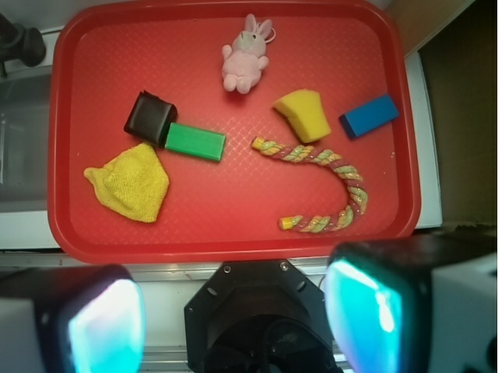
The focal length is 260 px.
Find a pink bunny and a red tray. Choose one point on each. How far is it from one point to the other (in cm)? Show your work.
Pink bunny: pixel (246, 55), depth ~ 26.1 cm
Red tray: pixel (233, 232), depth ~ 27.7 cm
Difference across the image ~ 18.6 cm
Depth difference = 27.7 - 26.1 = 1.6 cm
Distance = sqrt(difference across the image**2 + depth difference**2) = sqrt(18.6**2 + 1.6**2) = 18.7 cm
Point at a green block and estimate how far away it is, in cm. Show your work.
Location: (194, 143)
Edge pixels: (167, 135), (223, 149)
Apparent span = sqrt((223 - 167)**2 + (149 - 135)**2) = 58 px
Real span ~ 6.0 cm
Distance from the camera = focal length * real span / apparent span = 260 * 6.0 / 58 = 26.9 cm
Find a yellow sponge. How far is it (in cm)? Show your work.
Location: (304, 115)
Edge pixels: (292, 92), (316, 139)
Apparent span = sqrt((316 - 292)**2 + (139 - 92)**2) = 53 px
Real span ~ 5.5 cm
Distance from the camera = focal length * real span / apparent span = 260 * 5.5 / 53 = 27.0 cm
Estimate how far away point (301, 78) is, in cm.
29.3
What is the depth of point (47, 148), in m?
0.283
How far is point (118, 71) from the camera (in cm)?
28.5
